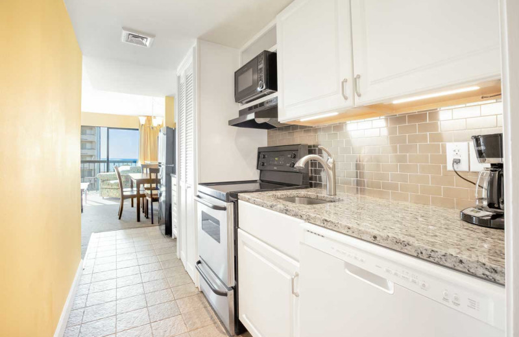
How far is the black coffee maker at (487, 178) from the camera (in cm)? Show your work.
Opposite edges: (481, 134), (482, 226)
Real size ≈ 31.2 cm
Size in the image = √((482 - 481)² + (226 - 134)²) = 92 px
Focal length ≈ 250 px
Depth = focal length × real size / size in the image = 250 × 31.2 / 92 = 84.8 cm
